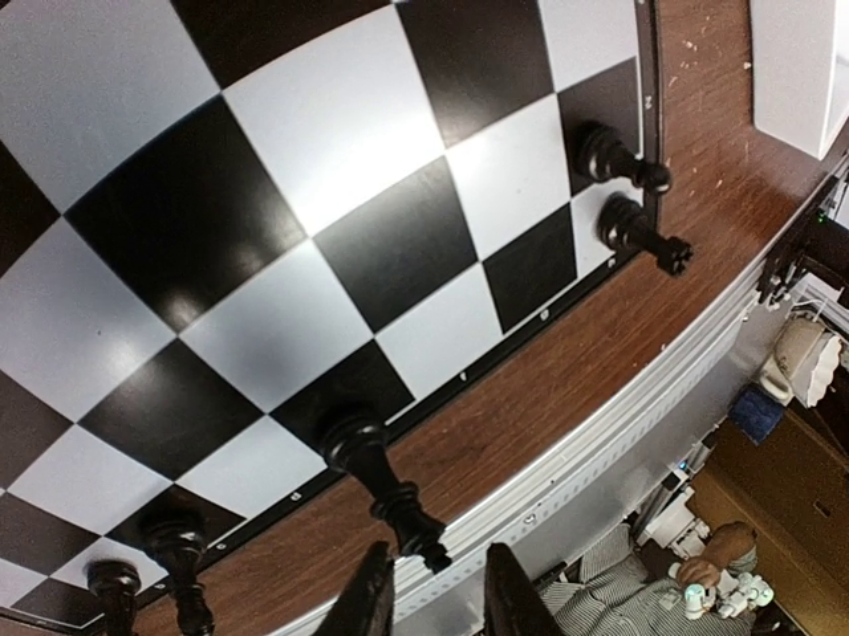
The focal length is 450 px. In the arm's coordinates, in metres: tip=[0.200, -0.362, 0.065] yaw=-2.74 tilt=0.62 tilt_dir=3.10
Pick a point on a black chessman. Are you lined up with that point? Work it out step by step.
Black chessman: at (354, 431)
Where the gripper would land if it went straight down: (441, 562)
Offset right in the picture ≈ -0.003 m
Offset up in the picture ≈ 0.011 m
Picture right, in the arm's axes = (cos(yaw), sin(yaw)) = (cos(-2.74), sin(-2.74)) = (-0.920, -0.391)
Picture up, in the arm's axes = (-sin(yaw), cos(yaw)) = (0.391, -0.920)
Move = offset right × picture right + offset up × picture up = -0.003 × (-0.920, -0.391) + 0.011 × (0.391, -0.920) = (0.007, -0.009) m
Target = tip + move = (0.200, -0.362) + (0.007, -0.009) = (0.207, -0.371) m
Length of the move = √(0.007² + (-0.009)²) = 0.011 m
Lined up (within 0.02 m)? 0.011 < 0.02, so yes
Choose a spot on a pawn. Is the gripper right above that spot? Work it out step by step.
Pawn: at (113, 579)
Where the gripper would land if it went straight down: (441, 562)
Offset right in the picture ≈ -0.088 m
Offset up in the picture ≈ -0.016 m
Picture right, in the arm's axes = (cos(yaw), sin(yaw)) = (cos(-2.74), sin(-2.74)) = (-0.920, -0.391)
Picture up, in the arm's axes = (-sin(yaw), cos(yaw)) = (0.391, -0.920)
Move = offset right × picture right + offset up × picture up = -0.088 × (-0.920, -0.391) + (-0.016) × (0.391, -0.920) = (0.075, 0.049) m
Target = tip + move = (0.200, -0.362) + (0.075, 0.049) = (0.275, -0.313) m
Length of the move = √(0.075² + 0.049²) = 0.090 m
Lined up (within 0.02 m)? 0.090 ≥ 0.02, so no
